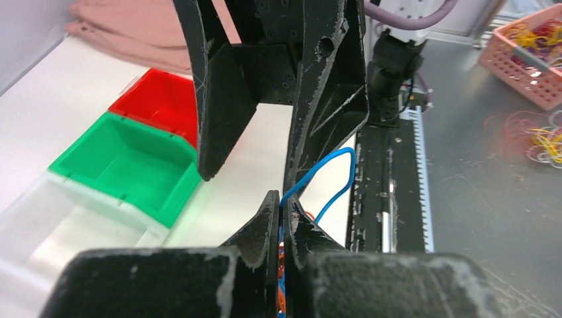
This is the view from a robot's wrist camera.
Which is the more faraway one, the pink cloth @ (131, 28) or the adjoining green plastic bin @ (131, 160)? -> The pink cloth
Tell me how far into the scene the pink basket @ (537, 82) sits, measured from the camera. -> About 61.2 cm
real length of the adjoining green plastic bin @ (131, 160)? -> About 18.2 cm
